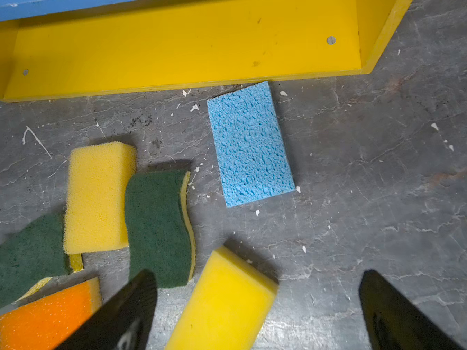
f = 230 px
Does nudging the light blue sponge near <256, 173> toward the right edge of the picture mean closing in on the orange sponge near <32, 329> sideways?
no
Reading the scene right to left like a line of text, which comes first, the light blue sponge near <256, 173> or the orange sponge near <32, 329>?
the light blue sponge
